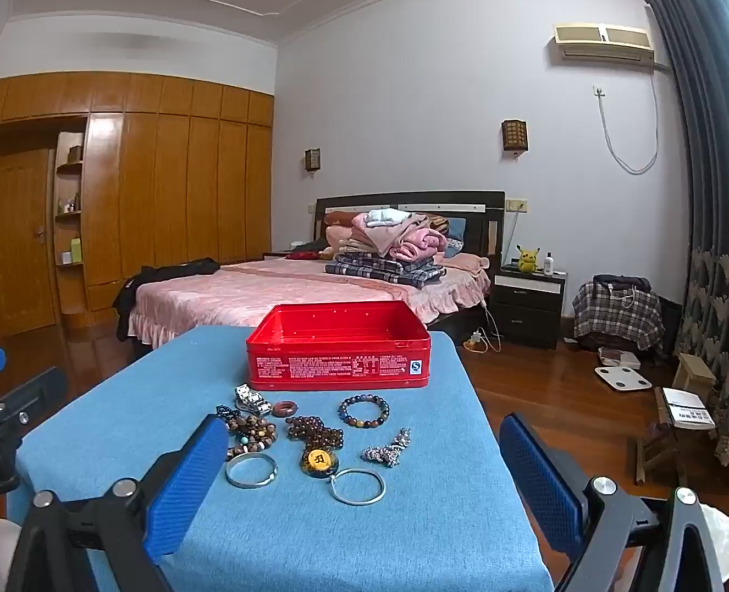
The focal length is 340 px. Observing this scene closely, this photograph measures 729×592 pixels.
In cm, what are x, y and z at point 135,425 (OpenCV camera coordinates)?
(-27.2, 14.8, 31.1)

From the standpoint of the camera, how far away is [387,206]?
2.975m

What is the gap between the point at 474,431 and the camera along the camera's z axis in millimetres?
330

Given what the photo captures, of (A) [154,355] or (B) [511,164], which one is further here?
(B) [511,164]

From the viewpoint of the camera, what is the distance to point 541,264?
203.8 cm

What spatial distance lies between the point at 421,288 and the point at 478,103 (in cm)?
181.0

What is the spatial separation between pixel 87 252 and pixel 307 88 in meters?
2.929

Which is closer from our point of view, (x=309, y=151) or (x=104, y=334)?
(x=104, y=334)

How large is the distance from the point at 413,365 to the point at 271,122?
4.258 meters

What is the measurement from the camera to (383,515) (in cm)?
21.9

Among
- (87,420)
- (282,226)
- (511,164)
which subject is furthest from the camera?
(282,226)

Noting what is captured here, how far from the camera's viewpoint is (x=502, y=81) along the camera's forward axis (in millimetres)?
2150

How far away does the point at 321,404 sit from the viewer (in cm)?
39.4

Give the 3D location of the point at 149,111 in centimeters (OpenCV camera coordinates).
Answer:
(-215.4, -192.0, 253.9)

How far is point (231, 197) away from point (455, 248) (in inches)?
101.77

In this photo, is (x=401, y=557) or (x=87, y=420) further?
(x=87, y=420)

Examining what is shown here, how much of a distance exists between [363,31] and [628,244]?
321.2 centimetres

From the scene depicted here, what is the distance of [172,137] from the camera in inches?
111.05

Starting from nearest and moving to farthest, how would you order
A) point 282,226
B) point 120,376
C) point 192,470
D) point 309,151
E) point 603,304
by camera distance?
1. point 192,470
2. point 120,376
3. point 603,304
4. point 309,151
5. point 282,226

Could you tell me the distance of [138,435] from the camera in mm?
296

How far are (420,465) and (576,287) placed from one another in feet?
7.783

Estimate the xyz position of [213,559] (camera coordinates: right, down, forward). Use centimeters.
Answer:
(-10.6, 17.9, 16.2)

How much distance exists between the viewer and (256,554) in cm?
17.4
